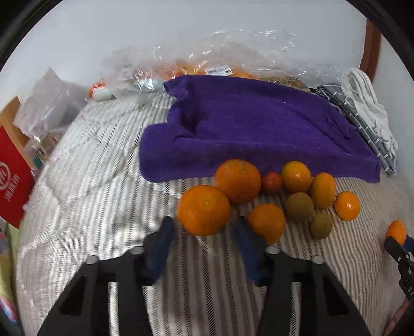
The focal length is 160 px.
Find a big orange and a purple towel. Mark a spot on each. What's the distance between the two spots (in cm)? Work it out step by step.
Big orange: at (203, 213), depth ≈ 10.7 cm
Purple towel: at (258, 137), depth ≈ 19.2 cm
Offset in the image plane ≈ 10.5 cm
Depth offset = 19.2 − 10.7 = 8.5 cm
Total distance = √(offset in the image plane² + depth offset²) = √(10.5² + 8.5²) = 13.5 cm
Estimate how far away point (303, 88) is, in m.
0.321
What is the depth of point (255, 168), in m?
0.132
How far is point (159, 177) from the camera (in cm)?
14.6
